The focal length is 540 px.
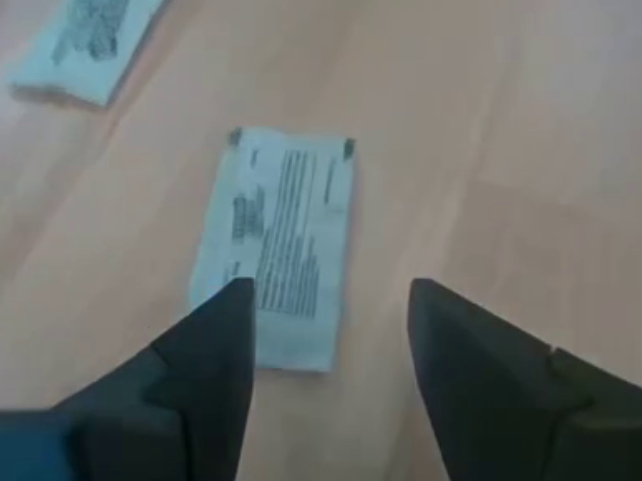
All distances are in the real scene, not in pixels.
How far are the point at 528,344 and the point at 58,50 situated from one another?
15.2cm

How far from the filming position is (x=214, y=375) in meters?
0.077

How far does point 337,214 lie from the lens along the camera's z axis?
13.1 cm

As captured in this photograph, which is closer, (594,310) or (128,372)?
(128,372)

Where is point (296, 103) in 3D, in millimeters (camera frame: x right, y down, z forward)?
(-7, -37, 147)

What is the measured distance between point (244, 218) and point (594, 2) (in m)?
0.125

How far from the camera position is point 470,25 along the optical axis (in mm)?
161

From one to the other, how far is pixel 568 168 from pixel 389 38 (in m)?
0.062

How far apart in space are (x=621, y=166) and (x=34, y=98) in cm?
15.8

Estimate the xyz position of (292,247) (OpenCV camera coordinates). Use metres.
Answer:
(-0.007, 0.002, 0.127)

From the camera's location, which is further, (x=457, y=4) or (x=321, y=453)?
(x=457, y=4)

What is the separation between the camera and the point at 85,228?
129 millimetres

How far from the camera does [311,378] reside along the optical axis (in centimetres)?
11.3

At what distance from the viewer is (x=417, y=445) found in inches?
4.21

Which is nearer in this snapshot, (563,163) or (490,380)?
(490,380)

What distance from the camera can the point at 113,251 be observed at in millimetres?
126

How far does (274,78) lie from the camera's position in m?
0.151

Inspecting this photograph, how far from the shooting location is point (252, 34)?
0.524ft

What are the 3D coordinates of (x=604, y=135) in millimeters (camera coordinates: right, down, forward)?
(72, -27, 142)

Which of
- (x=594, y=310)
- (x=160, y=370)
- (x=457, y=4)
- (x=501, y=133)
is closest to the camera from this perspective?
(x=160, y=370)

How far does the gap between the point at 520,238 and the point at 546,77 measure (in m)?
0.052

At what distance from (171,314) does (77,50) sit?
9.3 centimetres

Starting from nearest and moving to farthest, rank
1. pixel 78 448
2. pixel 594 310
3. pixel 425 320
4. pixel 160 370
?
1. pixel 78 448
2. pixel 160 370
3. pixel 425 320
4. pixel 594 310
